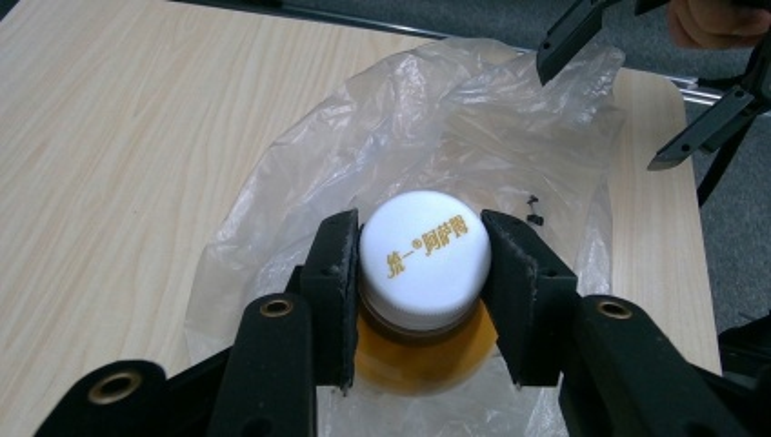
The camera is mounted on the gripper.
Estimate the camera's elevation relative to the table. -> 24.9 centimeters.
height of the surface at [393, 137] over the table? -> 6.0 centimeters.
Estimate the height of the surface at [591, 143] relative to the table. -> 4.1 centimeters.
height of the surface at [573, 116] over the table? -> 5.4 centimeters.
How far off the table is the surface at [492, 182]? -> 2.3 centimeters.
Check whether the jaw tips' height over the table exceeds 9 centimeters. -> Yes.
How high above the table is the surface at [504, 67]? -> 7.0 centimeters.
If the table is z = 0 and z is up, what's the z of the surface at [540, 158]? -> 3.4 centimeters.
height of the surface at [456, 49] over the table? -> 6.7 centimeters.
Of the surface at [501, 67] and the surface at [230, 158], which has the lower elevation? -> The surface at [230, 158].
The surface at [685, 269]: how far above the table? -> 0.0 centimeters.
